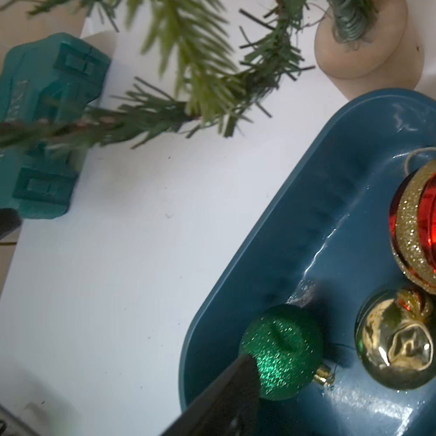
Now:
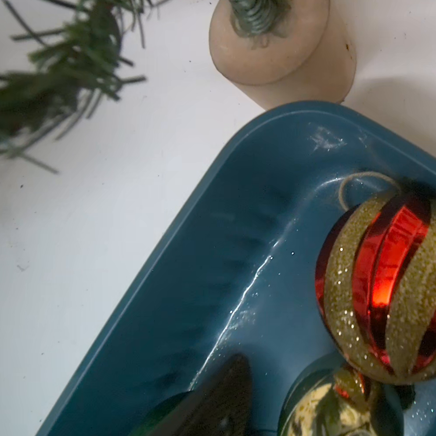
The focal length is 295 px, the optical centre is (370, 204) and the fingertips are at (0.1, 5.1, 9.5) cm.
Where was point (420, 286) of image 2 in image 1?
out of view
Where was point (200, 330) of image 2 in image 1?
[294, 264]
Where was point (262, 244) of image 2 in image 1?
[343, 203]
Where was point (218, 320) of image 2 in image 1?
[306, 258]
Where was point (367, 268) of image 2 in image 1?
[426, 211]
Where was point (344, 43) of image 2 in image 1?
[415, 45]
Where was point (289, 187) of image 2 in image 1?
[367, 160]
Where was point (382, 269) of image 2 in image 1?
out of view
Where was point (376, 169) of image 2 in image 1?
out of view
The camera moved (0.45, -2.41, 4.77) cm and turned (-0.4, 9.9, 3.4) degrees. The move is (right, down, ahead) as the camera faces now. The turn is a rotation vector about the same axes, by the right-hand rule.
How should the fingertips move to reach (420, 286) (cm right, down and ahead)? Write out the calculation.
Match in image 1: out of view, so can't triangulate
Depth by eye ≈ 10.8 cm
Right of the camera ≈ 1.8 cm
Down from the camera ≈ 2.8 cm
Offset = (right, down, depth) - fingertips = (1.8, 2.8, 10.8) - (0.1, 5.1, 9.5) = (1.7, -2.3, 1.3) cm
Between the fingers? no
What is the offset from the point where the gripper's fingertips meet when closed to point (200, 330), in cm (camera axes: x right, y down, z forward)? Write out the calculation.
Match in image 1: (294, 264)
Lens distortion: small
Without the rotation = (294, 264) rotated by (0.4, -9.9, -3.4) degrees = (241, 272)
Parallax in y = 272 - 330 = -58 px
Pixels from centre = 272 - 204 = 68 px
Depth = (focal length × move down - pixels from centre × move ahead) / parallax = (295 × (-2.41) - 68 × 4.77) / (-58) = (-710.95 - 324.36) / (-58) = -1035.31 / (-58) = 17.9 cm
Right of the camera ≈ -10.3 cm
Down from the camera ≈ 7.1 cm
Offset = (right, down, depth) - fingertips = (-10.3, 7.1, 17.9) - (0.1, 5.1, 9.5) = (-10.4, 2.0, 8.4) cm
Between the fingers? no
